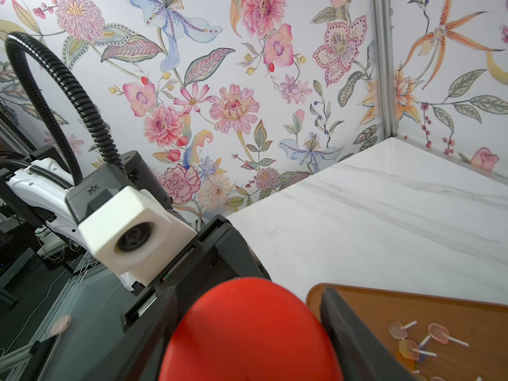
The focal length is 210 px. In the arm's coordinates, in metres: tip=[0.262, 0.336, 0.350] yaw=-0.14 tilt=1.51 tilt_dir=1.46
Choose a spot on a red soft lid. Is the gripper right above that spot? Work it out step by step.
Red soft lid: at (248, 329)
Going straight down, the gripper lands at: (250, 304)
Error right in the image ≈ 0.006 m
Error up in the image ≈ -0.018 m
Image right, in the arm's axes = (cos(yaw), sin(yaw)) = (cos(-0.14), sin(-0.14)) = (0.990, -0.140)
Image up, in the arm's axes = (-sin(yaw), cos(yaw)) = (0.140, 0.990)
Move = error right × image right + error up × image up = 0.006 × (0.990, -0.140) + (-0.018) × (0.140, 0.990) = (0.003, -0.019) m
New position = tip + move = (0.262, 0.336) + (0.003, -0.019) = (0.265, 0.317) m
Distance to move = √(0.003² + (-0.019)²) = 0.019 m
Lined up (within 0.02 m)? 0.019 < 0.02, so yes
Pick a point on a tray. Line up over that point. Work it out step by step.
Tray: at (494, 317)
Going straight down, the gripper lands at: (250, 304)
Error right in the image ≈ 0.241 m
Error up in the image ≈ 0.116 m (measured parallel to the ground, though from here the point appears below the landing spot)
Image right, in the arm's axes = (cos(yaw), sin(yaw)) = (cos(-0.14), sin(-0.14)) = (0.990, -0.140)
Image up, in the arm's axes = (-sin(yaw), cos(yaw)) = (0.140, 0.990)
Move = error right × image right + error up × image up = 0.241 × (0.990, -0.140) + 0.116 × (0.140, 0.990) = (0.255, 0.081) m
New position = tip + move = (0.262, 0.336) + (0.255, 0.081) = (0.517, 0.417) m
Distance to move = √(0.255² + 0.081²) = 0.268 m
Lined up to begin with (within 0.02 m)? 0.268 ≥ 0.02, so no
